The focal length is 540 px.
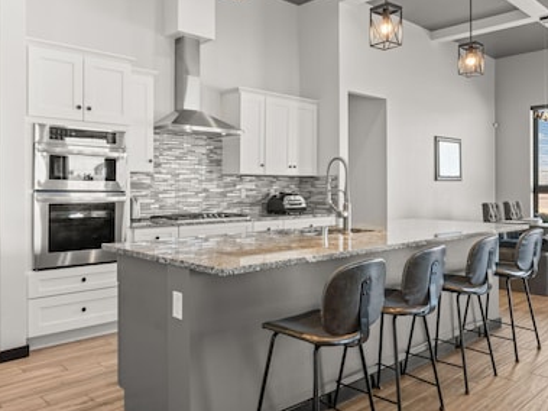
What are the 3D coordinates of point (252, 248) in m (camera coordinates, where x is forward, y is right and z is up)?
(2.66, -0.11, -0.21)

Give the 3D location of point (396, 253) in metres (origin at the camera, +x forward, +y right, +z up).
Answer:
(3.46, 0.78, -0.31)

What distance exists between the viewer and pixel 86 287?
415 cm

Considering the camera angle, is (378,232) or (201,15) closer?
(378,232)

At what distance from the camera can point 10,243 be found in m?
3.77

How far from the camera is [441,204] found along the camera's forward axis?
807 centimetres

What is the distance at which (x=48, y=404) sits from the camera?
300cm

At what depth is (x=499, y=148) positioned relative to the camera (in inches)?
372

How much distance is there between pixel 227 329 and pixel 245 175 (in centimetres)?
366

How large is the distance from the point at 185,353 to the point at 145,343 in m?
0.41

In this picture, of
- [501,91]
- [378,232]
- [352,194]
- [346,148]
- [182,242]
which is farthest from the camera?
[501,91]

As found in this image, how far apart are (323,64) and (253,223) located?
2.27 m

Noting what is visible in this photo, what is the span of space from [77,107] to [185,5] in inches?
63.9

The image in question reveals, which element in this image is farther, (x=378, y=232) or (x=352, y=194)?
(x=352, y=194)

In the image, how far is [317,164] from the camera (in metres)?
6.48

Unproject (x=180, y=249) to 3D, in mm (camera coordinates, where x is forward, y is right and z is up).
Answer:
(2628, -460, -214)

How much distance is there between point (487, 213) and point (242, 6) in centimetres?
432

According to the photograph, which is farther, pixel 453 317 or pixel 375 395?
pixel 453 317

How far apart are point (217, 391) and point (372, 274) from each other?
86 centimetres

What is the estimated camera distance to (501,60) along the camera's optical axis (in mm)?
9365

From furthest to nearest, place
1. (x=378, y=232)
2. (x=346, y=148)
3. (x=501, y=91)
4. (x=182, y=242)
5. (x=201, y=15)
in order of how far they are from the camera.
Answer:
(x=501, y=91)
(x=346, y=148)
(x=201, y=15)
(x=378, y=232)
(x=182, y=242)

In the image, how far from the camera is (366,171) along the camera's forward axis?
7.27 m

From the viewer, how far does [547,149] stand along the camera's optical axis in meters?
9.06
